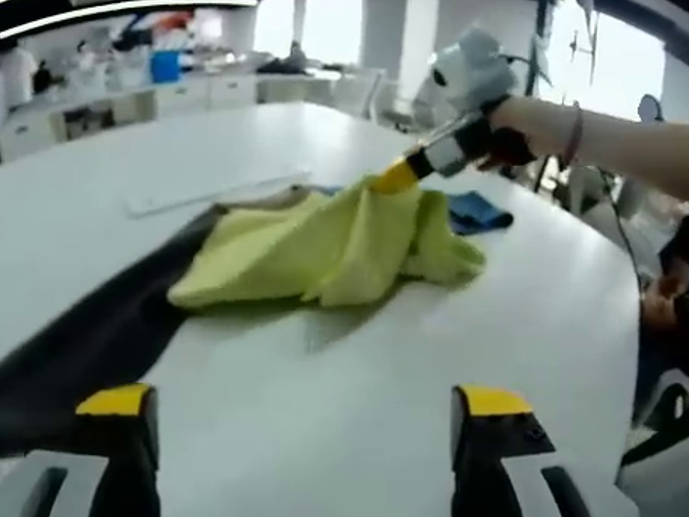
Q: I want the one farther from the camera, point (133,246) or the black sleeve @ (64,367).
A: Point (133,246)
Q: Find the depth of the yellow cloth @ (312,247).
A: 10.8in
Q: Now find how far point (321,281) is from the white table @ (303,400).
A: 4.1in
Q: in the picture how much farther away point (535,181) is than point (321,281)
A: 56.1in
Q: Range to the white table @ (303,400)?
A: 7.7in
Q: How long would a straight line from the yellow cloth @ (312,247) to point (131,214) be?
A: 10.3in
